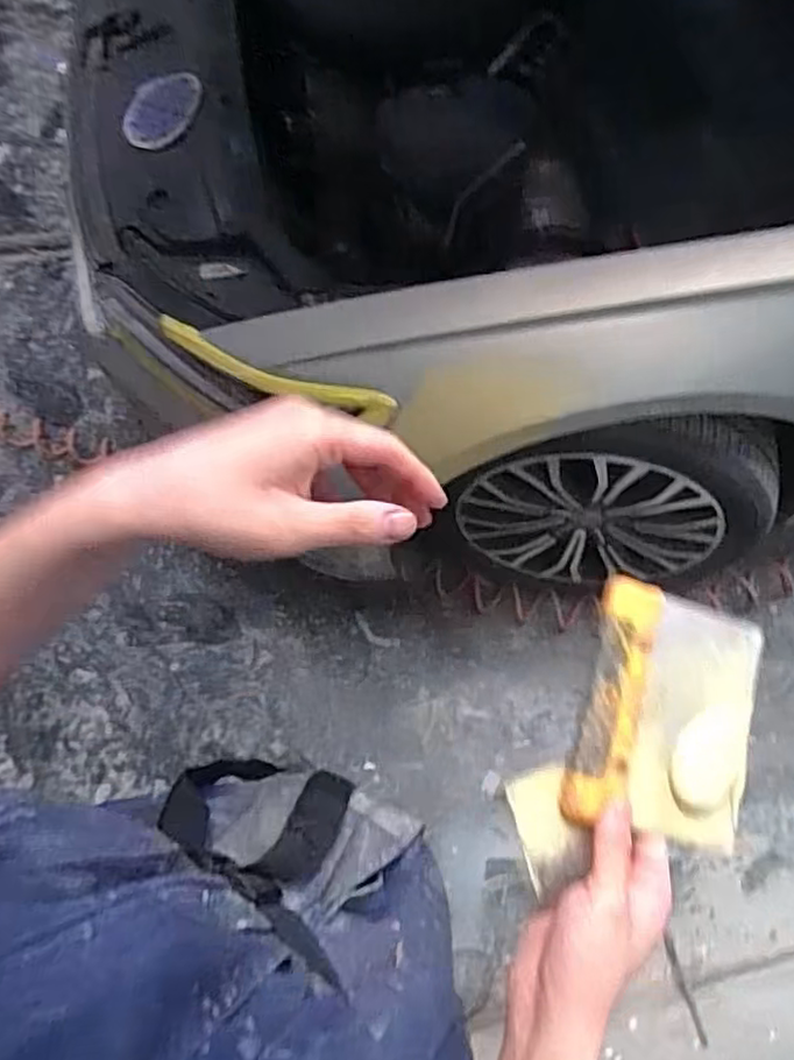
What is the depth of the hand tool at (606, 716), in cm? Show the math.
Edges: (636, 579), (585, 828)
Actual size parallel to the image plane ≈ 16.0 cm
Size in pixels = sqrt((636 - 585)^2 + (828 - 579)^2) = 254 px
Focal length ≈ 740 px
Depth = focal length * actual size / size in pixels = 740 * 16.0 / 254 = 46.6 cm
